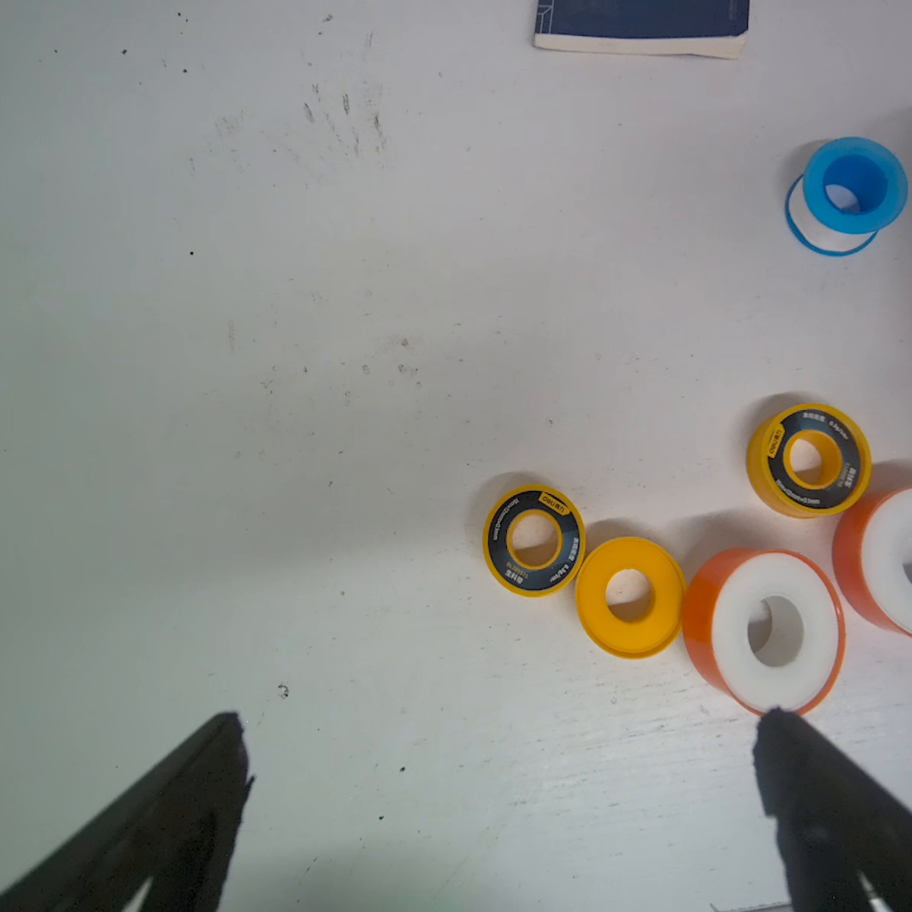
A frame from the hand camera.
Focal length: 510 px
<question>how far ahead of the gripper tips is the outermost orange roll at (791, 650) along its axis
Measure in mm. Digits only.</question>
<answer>114</answer>
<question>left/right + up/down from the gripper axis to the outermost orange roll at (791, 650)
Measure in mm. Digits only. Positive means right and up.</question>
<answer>(+130, -102)</answer>
